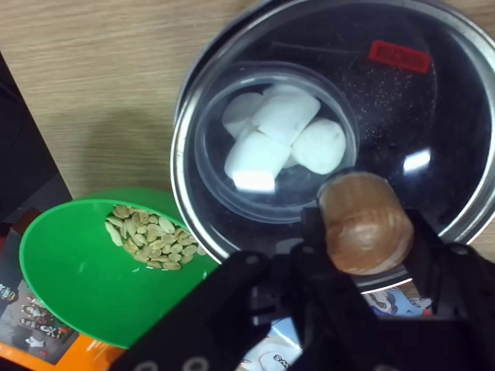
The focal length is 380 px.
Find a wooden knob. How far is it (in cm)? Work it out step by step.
Position in the image: (369, 233)
Opposite edges: (358, 172), (376, 273)
Span in pixels = sqrt((376 - 358)^2 + (273 - 172)^2) = 103 px
Actual span: about 4.4 cm
Depth = focal length * actual span / span in pixels = 380 * 4.4 / 103 = 16.2 cm
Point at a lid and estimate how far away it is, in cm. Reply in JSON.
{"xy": [406, 75], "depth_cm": 18.6}
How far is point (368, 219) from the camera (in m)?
0.149
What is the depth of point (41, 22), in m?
0.244
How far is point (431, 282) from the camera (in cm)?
13.5
